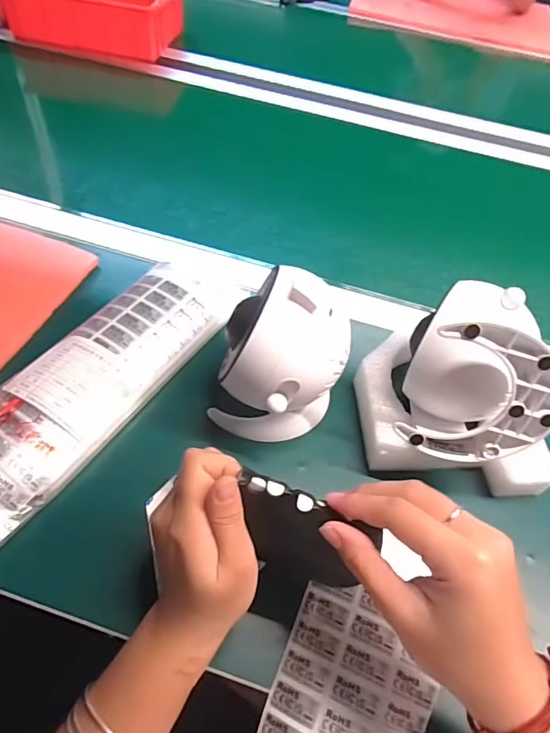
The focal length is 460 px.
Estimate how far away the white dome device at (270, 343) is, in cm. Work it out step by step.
Edges: (312, 273), (243, 439)
Actual size ≈ 14.7 cm
Apparent size = √((312 - 243)² + (439 - 273)²) = 180 px
Distance = focal length · actual size / apparent size = 460 · 14.7 / 180 = 37.6 cm
